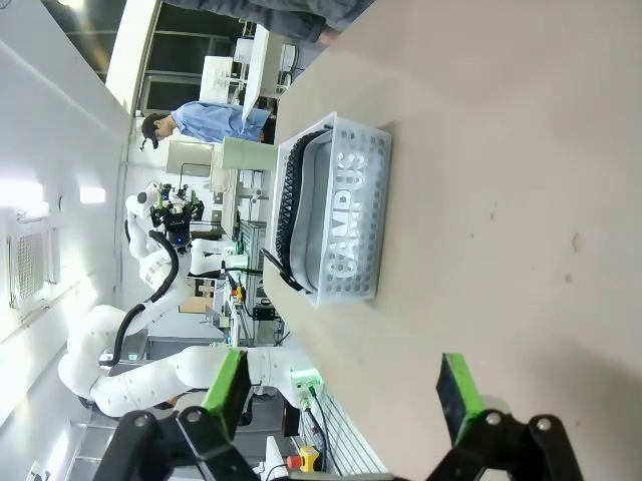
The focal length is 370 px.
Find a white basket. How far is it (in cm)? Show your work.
Location: (359, 165)
Edge pixels: (319, 304), (337, 116)
Apparent size = √((337 - 319)² + (304 - 116)²) = 189 px
Real size ≈ 19.8 cm
Distance = focal length × real size / apparent size = 370 × 19.8 / 189 = 38.8 cm
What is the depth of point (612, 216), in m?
0.152
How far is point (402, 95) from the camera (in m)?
0.394
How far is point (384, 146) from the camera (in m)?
0.398
